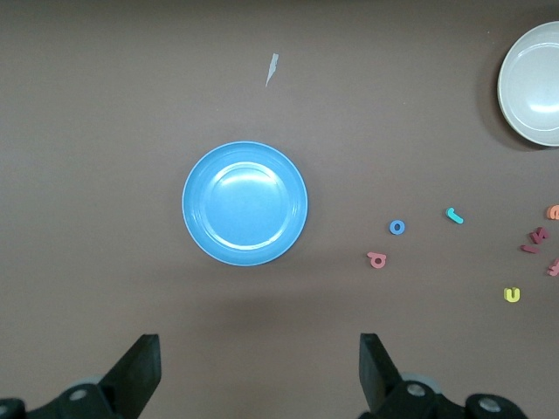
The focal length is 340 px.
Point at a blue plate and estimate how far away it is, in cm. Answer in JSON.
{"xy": [245, 191], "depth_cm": 55.2}
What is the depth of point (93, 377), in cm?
56.6
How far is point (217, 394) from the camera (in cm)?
57.6
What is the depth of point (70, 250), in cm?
55.1
